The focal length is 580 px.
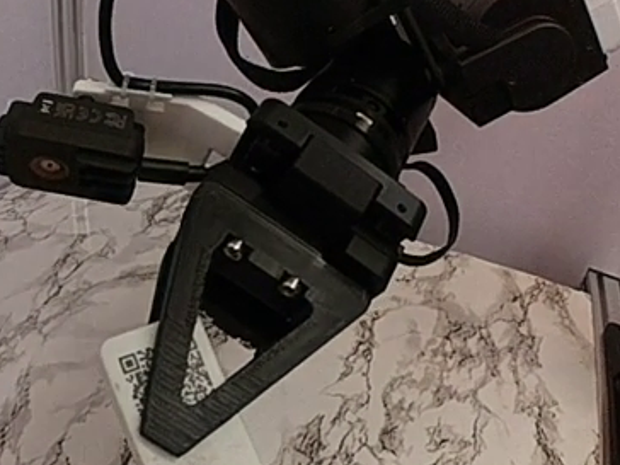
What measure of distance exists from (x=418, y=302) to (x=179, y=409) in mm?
395

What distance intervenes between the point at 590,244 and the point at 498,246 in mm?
110

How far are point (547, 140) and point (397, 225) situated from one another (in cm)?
47.2

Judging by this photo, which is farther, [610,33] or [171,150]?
[610,33]

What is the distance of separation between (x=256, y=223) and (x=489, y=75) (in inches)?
4.69

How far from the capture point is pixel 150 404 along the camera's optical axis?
158mm

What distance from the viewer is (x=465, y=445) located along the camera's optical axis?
37.8cm

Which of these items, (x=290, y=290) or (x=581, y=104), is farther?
(x=581, y=104)

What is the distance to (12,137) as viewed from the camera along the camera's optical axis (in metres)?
0.177

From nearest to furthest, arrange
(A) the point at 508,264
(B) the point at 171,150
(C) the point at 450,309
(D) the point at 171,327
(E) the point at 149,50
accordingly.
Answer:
(D) the point at 171,327 → (B) the point at 171,150 → (C) the point at 450,309 → (A) the point at 508,264 → (E) the point at 149,50

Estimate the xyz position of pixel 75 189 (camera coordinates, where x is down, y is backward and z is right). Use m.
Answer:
(-0.017, -0.202, -0.086)

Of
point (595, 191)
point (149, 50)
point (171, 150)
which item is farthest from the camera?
point (149, 50)

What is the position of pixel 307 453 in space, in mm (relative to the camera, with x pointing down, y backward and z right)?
(145, -359, -1)

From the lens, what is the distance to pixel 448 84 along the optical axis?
0.241 meters

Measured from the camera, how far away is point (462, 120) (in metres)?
0.609

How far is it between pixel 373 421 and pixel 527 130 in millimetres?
366

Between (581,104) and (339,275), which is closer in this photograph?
(339,275)

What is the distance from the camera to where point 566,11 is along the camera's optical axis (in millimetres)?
223

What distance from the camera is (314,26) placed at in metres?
0.218

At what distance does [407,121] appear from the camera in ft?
0.796

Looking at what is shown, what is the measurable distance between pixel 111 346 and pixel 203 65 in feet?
1.967

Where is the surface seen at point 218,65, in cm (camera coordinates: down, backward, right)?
(-21.1, -69.9, -11.2)

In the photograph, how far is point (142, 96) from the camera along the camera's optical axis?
0.195 metres
